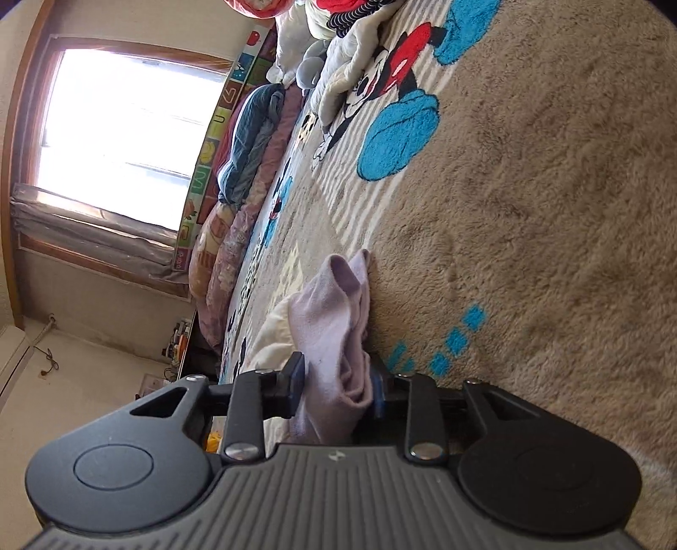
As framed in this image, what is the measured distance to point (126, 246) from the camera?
1660mm

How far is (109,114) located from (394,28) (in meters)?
1.999

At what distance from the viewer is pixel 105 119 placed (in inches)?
54.70

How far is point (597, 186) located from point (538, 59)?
0.228ft

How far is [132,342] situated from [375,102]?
2658mm

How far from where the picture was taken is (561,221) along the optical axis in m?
0.079

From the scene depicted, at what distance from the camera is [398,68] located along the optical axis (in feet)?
0.824

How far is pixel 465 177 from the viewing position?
0.420 ft

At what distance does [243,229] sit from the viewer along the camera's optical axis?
1341 mm

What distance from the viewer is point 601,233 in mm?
64

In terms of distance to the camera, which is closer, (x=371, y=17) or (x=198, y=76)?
(x=371, y=17)

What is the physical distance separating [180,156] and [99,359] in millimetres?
1767

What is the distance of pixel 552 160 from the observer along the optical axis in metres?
0.082

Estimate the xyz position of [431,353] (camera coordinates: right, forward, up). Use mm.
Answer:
(41, 126, -28)

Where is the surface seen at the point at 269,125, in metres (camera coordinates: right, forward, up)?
(-0.272, 1.182, 0.669)

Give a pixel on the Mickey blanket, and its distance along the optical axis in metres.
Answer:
(550, 190), 0.083 metres

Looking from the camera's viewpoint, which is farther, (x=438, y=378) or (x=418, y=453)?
(x=438, y=378)

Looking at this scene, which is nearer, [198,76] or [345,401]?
[345,401]
